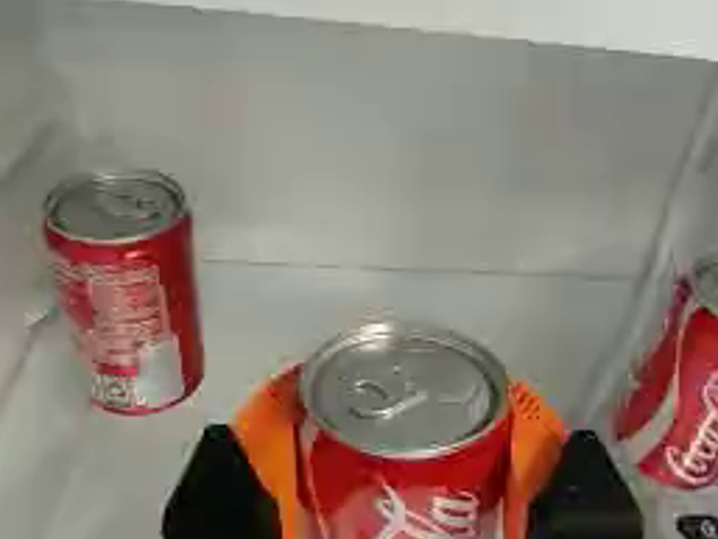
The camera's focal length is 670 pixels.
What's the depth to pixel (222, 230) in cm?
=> 43.1
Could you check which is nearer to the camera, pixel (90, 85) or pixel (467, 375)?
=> pixel (467, 375)
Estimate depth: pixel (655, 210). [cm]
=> 42.2
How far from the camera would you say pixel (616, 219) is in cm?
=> 42.6
